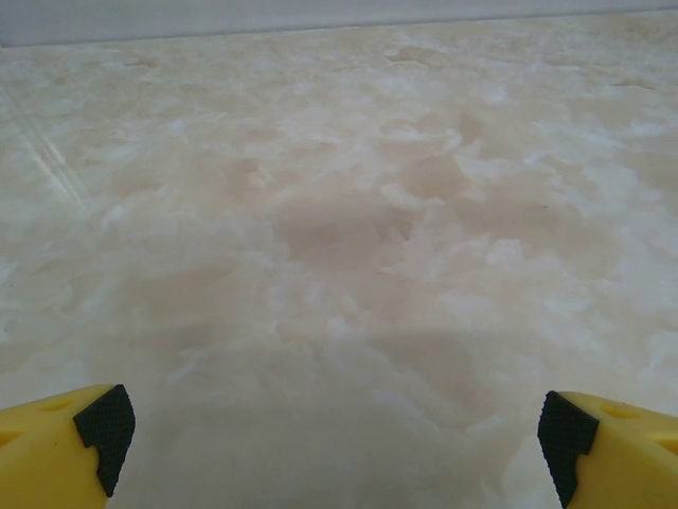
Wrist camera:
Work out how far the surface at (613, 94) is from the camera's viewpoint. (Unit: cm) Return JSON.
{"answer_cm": 28.3}
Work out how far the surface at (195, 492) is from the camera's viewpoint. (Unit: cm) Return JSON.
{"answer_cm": 14.1}
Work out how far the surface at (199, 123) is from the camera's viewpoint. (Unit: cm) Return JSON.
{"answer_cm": 27.9}
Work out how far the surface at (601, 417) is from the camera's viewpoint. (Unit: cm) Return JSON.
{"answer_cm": 7.6}
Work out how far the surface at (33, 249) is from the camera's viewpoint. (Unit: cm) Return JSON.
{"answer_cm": 21.3}
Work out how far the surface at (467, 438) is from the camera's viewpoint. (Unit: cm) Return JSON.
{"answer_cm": 14.9}
